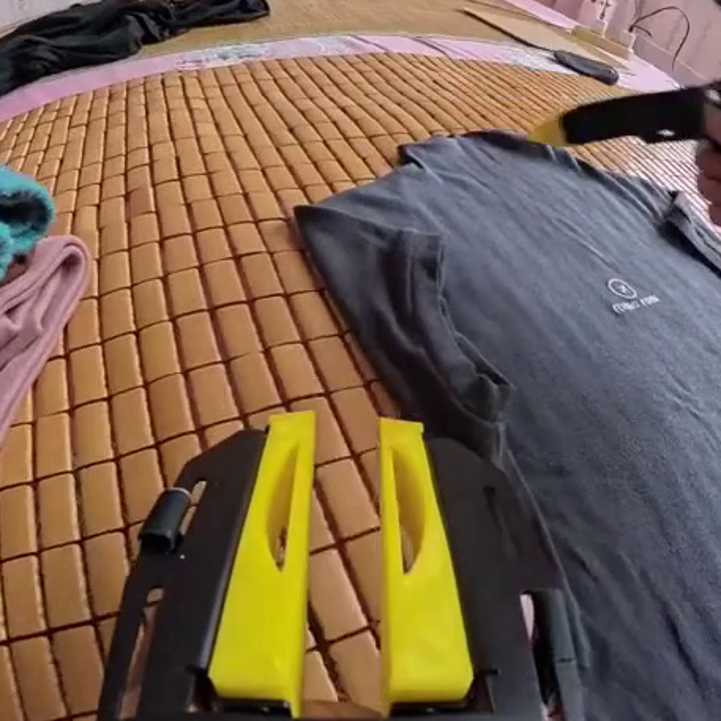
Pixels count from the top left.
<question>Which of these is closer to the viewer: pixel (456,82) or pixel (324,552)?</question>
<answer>Pixel (324,552).</answer>
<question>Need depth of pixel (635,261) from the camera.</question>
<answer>13.7 inches.</answer>
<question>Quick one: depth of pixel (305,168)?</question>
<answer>14.2 inches.</answer>
